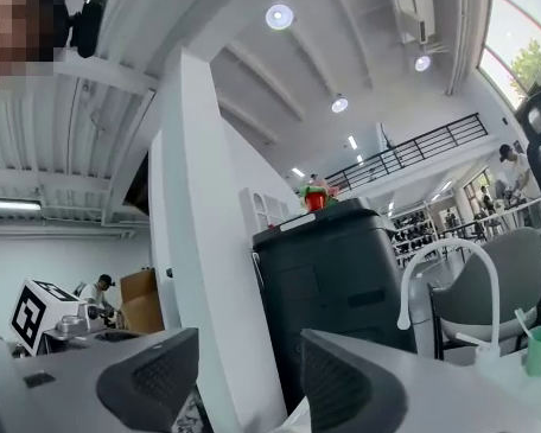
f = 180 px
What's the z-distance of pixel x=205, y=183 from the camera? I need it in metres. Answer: 0.64
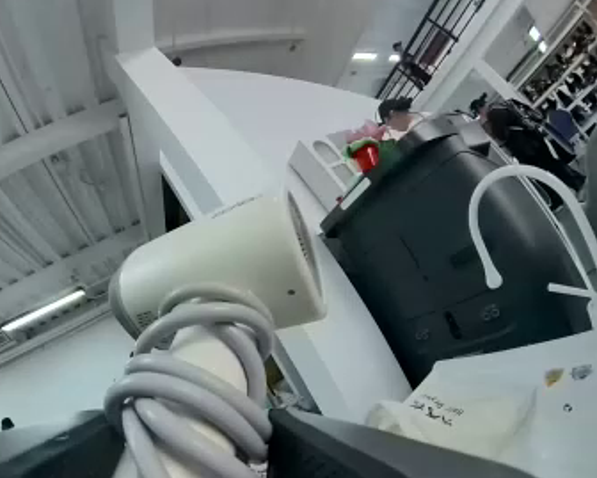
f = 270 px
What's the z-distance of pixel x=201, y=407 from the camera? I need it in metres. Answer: 0.07
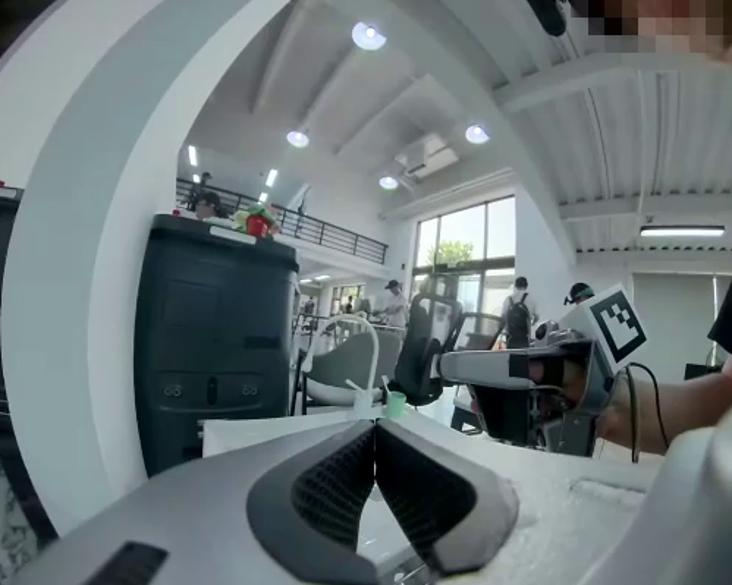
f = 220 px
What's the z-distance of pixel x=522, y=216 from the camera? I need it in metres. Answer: 4.28
